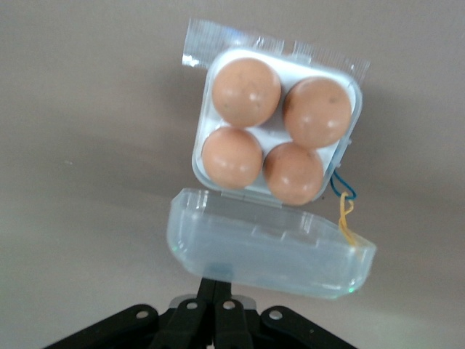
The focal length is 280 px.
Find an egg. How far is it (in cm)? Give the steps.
Position in the image: (245, 90)
Edge pixels: (211, 92), (280, 92)
Apparent span = 280 − 211 = 69 px
True span ≈ 4.3 cm
Distance from the camera = focal length × true span / apparent span = 280 × 4.3 / 69 = 17.4 cm
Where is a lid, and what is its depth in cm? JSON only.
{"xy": [228, 239], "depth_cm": 15.0}
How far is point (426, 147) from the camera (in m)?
0.23
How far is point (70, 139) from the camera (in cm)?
23.1
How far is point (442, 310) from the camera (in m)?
0.34
